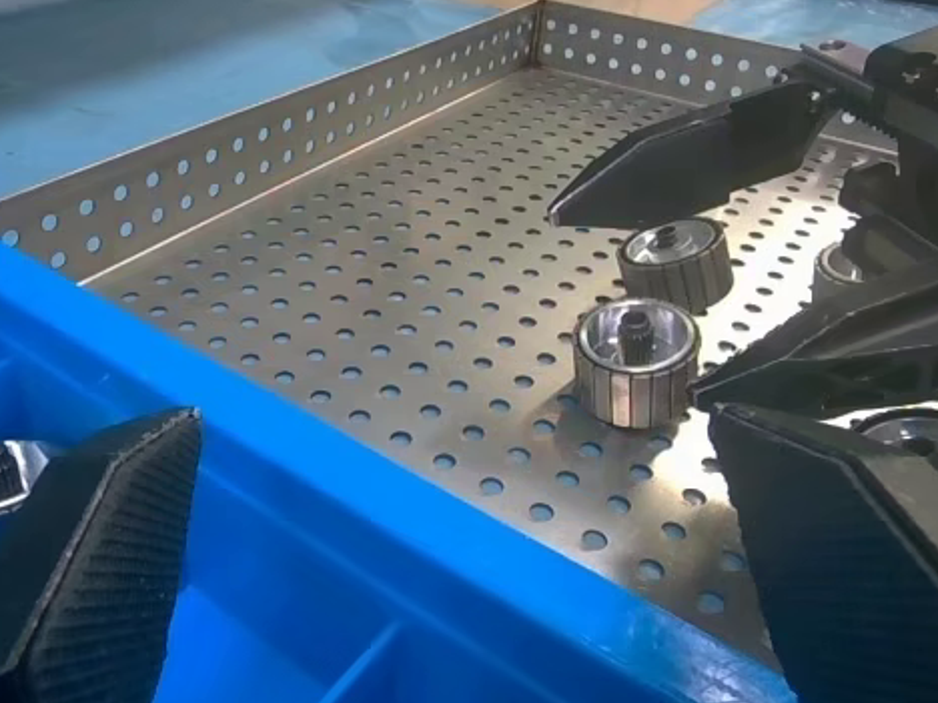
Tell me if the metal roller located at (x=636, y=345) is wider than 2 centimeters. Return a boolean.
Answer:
true
